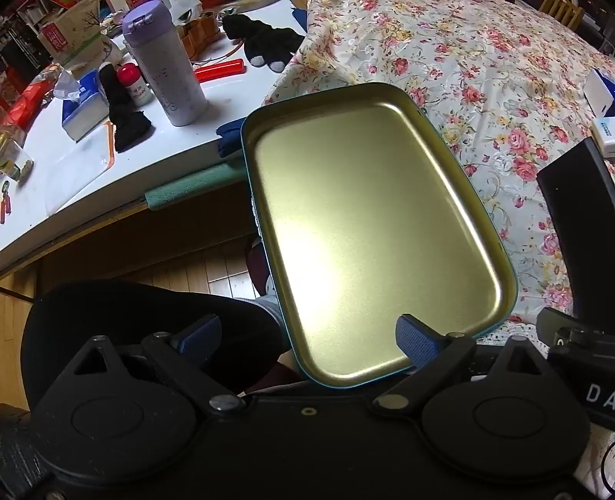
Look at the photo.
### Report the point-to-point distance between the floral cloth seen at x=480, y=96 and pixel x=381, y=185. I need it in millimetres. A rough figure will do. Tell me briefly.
Estimated: 156 millimeters.

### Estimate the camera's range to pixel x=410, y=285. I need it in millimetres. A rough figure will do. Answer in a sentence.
I'd estimate 240 millimeters.

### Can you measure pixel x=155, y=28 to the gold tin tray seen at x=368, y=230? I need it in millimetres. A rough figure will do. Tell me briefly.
Roughly 317 millimeters in a straight line.

